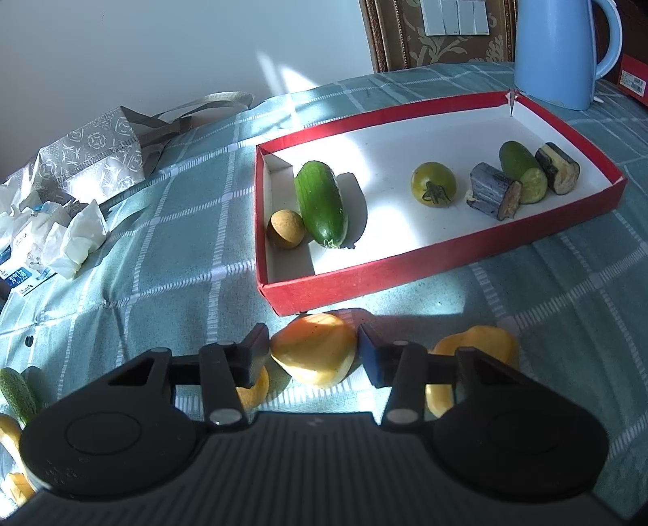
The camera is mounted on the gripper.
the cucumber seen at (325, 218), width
2.9 centimetres.
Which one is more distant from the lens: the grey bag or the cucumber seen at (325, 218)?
The grey bag.
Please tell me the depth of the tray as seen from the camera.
20.1 centimetres.
